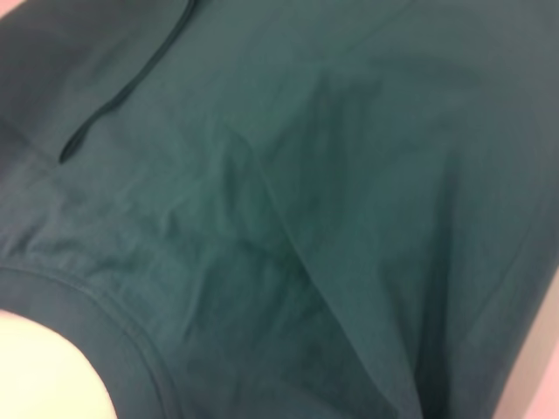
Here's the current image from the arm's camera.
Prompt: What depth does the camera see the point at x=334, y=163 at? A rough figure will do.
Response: The point at x=334, y=163 sits about 32 cm away.

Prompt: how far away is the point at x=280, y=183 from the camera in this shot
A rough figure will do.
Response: It's about 31 cm away.

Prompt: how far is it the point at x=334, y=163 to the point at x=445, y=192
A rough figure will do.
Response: They're about 7 cm apart.

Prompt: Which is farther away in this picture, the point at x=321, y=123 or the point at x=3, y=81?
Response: The point at x=3, y=81 lies farther out.

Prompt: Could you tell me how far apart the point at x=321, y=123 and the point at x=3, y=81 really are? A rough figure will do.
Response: They're about 25 cm apart.

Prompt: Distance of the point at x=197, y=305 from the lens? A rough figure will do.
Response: That's 29 cm.

